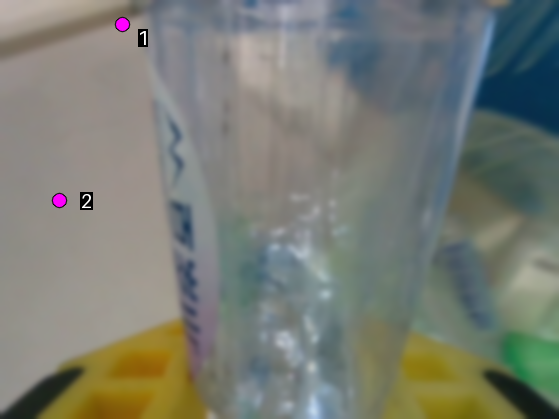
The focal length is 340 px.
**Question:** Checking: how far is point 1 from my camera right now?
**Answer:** 65.8 cm

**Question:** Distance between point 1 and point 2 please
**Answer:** 40.2 cm

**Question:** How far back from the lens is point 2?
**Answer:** 45.3 cm

